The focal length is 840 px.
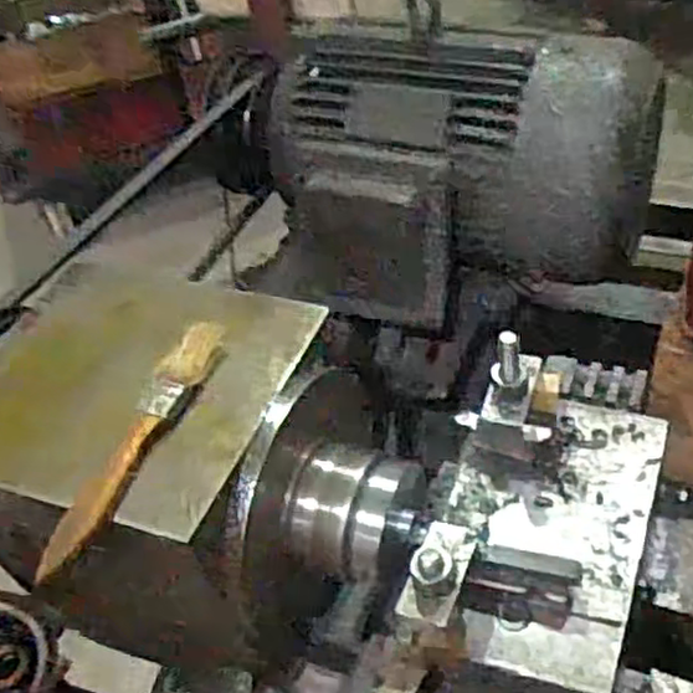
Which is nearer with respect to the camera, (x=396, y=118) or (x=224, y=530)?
(x=224, y=530)

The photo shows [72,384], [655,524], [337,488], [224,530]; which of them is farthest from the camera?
[72,384]

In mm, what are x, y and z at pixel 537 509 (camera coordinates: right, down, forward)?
(109, 94, 469)

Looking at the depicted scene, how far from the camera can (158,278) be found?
0.701 meters

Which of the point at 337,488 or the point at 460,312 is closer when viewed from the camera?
the point at 337,488

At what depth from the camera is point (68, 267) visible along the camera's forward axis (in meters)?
0.628

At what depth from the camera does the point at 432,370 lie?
2.291 ft

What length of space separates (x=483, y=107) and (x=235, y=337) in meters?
0.294

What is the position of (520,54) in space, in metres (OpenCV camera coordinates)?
(0.135, -0.223, 0.650)

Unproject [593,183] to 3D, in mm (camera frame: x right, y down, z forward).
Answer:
(183, -120, 615)

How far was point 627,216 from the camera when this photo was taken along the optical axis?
2.064ft

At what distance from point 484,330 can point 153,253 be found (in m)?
0.278

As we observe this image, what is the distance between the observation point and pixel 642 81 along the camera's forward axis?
0.615m

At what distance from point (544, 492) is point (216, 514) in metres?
0.190

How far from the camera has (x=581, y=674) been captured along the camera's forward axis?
0.398 m

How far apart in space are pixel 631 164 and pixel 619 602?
0.345m

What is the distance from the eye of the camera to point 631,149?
61.9 centimetres

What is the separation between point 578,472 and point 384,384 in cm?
23.0

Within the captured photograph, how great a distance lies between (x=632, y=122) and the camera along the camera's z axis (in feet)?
2.009

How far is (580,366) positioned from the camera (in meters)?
0.561

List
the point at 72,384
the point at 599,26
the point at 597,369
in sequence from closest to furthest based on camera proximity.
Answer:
the point at 597,369, the point at 72,384, the point at 599,26

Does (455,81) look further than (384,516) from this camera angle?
Yes

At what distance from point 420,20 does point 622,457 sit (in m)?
0.385
